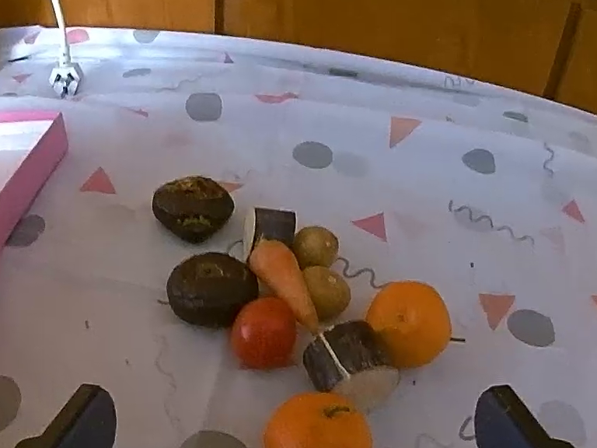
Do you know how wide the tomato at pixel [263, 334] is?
2.8 centimeters
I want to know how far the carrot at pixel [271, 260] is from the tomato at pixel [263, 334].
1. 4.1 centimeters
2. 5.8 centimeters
1
